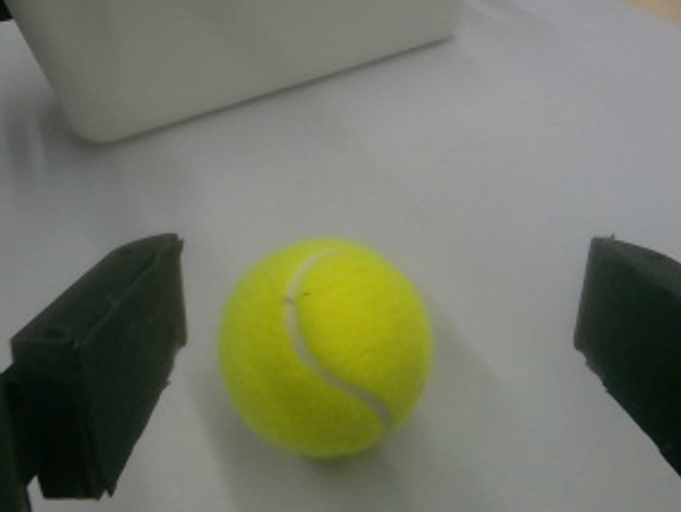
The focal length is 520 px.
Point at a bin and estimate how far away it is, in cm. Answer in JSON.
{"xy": [222, 39], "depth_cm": 27.9}
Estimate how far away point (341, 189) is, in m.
0.27
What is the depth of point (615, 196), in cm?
25.7
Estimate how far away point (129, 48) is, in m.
0.26
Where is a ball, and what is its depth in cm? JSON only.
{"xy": [327, 346], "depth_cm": 13.2}
